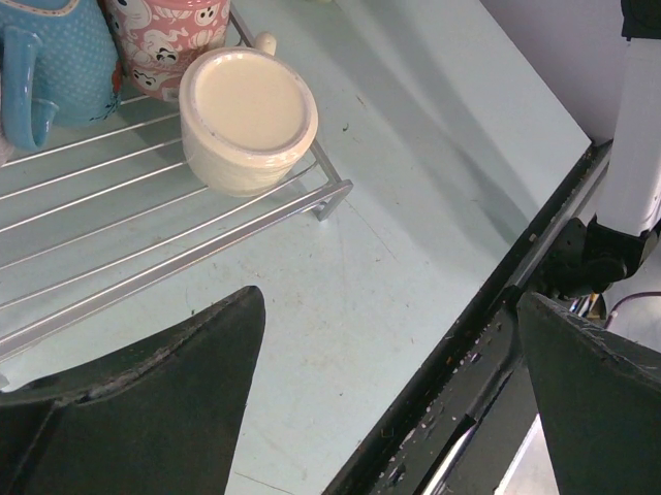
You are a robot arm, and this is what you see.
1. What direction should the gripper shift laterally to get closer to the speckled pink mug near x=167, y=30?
left
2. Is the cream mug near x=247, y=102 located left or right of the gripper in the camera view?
left
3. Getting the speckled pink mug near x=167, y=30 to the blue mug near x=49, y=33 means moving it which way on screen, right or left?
left
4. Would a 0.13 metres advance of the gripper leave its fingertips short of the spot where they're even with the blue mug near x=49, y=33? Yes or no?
yes
